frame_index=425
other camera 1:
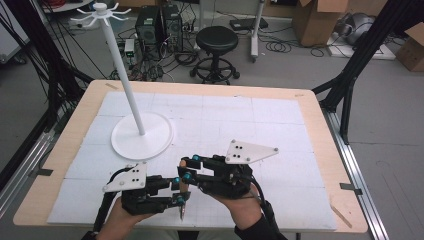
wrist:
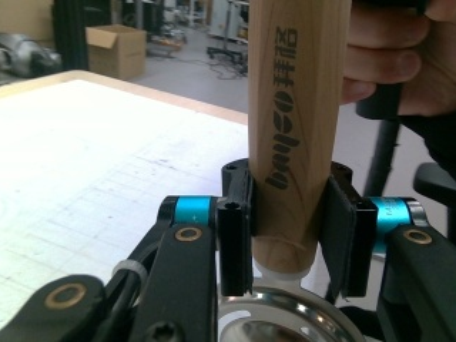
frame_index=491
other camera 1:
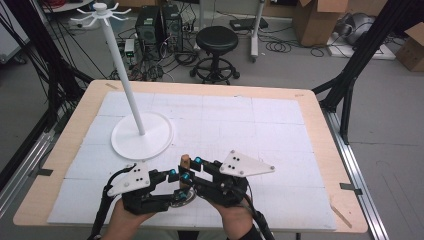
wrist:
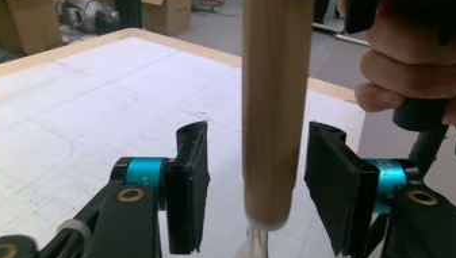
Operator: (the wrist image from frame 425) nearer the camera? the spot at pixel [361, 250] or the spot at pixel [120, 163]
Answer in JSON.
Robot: {"result": "spot at pixel [361, 250]"}
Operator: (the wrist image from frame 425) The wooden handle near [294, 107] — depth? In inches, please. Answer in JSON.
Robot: {"result_in": 3.2}
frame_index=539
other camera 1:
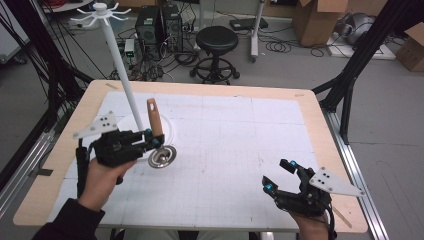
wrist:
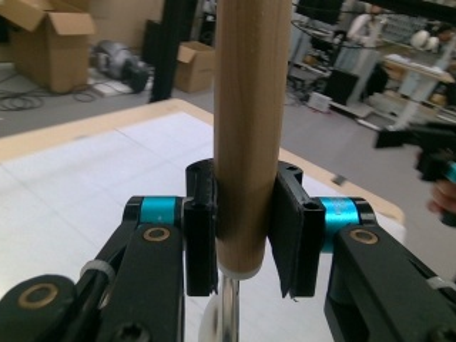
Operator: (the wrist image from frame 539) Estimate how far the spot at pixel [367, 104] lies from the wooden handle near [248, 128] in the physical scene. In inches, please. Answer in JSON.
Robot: {"result_in": 163.6}
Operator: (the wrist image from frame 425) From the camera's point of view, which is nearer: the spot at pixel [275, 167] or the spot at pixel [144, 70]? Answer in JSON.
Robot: {"result": "spot at pixel [275, 167]"}
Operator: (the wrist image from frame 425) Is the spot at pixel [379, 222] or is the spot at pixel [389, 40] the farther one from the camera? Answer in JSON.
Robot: {"result": "spot at pixel [389, 40]"}
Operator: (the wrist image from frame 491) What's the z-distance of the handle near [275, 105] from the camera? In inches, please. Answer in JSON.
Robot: {"result_in": 3.2}
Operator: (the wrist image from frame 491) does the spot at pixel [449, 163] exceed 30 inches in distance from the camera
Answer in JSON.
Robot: {"result": true}
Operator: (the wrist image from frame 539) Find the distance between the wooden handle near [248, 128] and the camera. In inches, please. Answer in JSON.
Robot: {"result_in": 3.4}
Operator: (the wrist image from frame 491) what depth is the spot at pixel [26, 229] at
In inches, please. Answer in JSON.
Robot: {"result_in": 9.3}
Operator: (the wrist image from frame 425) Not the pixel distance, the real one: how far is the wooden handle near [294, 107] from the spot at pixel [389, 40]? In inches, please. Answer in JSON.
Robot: {"result_in": 4.2}
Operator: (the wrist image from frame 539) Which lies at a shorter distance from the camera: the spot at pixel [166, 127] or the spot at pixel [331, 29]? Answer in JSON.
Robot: {"result": "spot at pixel [166, 127]"}
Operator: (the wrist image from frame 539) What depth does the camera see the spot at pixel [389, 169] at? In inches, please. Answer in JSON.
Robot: {"result_in": 94.9}
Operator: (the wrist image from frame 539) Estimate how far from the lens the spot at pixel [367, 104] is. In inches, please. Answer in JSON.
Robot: {"result_in": 150.1}
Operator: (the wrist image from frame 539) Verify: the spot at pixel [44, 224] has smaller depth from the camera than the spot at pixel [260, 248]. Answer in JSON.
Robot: {"result": false}
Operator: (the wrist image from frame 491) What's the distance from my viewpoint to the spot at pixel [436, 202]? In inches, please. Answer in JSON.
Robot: {"result_in": 2.6}
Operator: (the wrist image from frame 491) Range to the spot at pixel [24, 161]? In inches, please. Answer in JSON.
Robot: {"result_in": 11.8}
